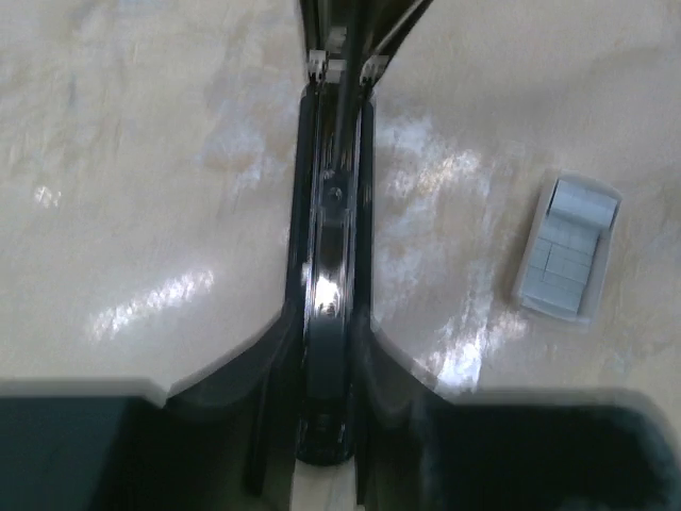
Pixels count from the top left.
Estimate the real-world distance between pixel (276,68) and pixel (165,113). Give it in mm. 51
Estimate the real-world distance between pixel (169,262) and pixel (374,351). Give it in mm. 104
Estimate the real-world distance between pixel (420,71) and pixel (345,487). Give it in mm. 179
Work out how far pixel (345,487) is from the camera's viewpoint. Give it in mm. 165
